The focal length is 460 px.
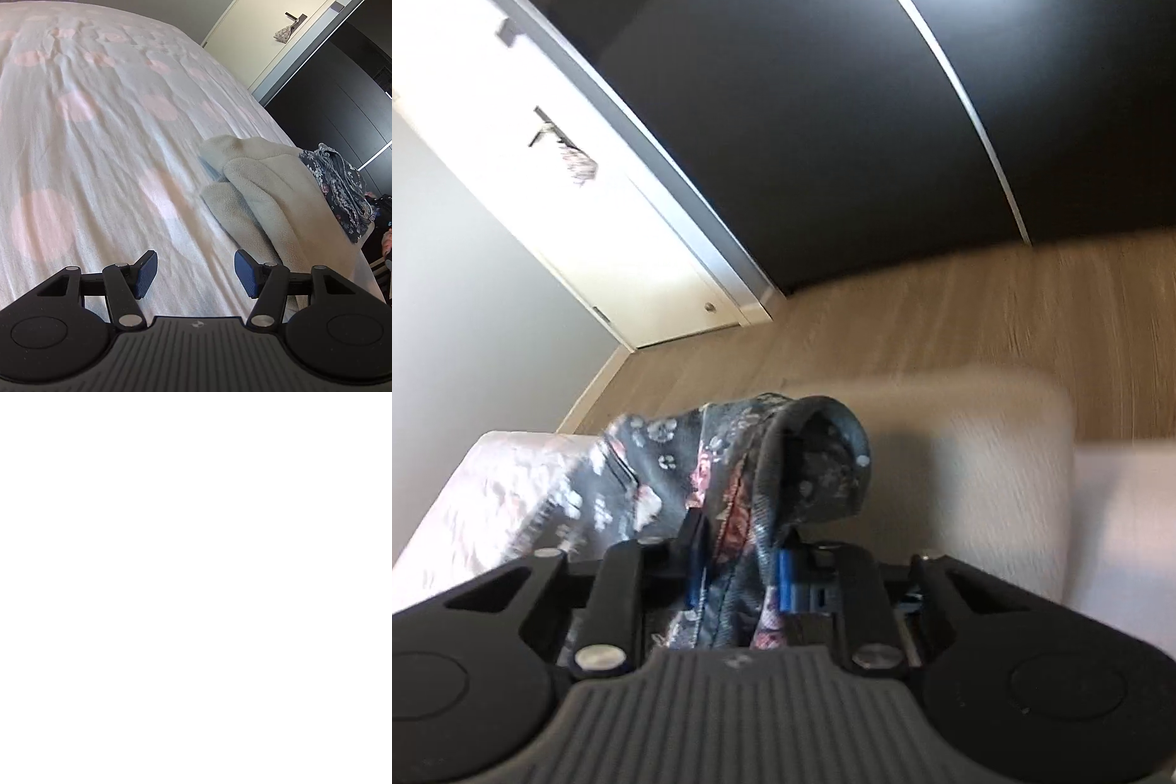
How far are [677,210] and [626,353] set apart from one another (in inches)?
40.93

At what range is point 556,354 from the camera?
1.905 metres

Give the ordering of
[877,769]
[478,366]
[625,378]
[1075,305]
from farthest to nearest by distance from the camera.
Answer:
1. [625,378]
2. [478,366]
3. [1075,305]
4. [877,769]

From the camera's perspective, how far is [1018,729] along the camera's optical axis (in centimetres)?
4.1

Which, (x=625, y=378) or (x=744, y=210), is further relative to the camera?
(x=625, y=378)

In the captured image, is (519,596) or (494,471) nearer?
(519,596)

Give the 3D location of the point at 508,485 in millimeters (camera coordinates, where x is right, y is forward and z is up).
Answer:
(-426, 628, -144)

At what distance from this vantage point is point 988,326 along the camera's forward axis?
93.4cm

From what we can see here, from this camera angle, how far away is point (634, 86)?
1046mm

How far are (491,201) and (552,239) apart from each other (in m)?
0.380

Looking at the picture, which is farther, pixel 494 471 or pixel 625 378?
pixel 625 378

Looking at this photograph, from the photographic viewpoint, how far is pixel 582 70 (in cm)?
102.1

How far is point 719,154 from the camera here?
1.165 meters

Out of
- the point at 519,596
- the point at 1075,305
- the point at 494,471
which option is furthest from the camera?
the point at 1075,305

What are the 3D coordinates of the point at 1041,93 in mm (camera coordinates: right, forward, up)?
(521, 678, 580)

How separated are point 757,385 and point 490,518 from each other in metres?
0.840

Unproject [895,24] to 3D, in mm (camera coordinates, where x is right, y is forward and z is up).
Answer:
(241, 699, 723)

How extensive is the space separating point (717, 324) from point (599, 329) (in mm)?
709

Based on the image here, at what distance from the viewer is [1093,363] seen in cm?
71.2

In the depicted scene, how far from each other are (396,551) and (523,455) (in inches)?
51.60

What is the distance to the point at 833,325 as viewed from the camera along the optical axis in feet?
4.259

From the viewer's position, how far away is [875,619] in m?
0.067

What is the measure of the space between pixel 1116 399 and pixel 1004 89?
0.616 metres
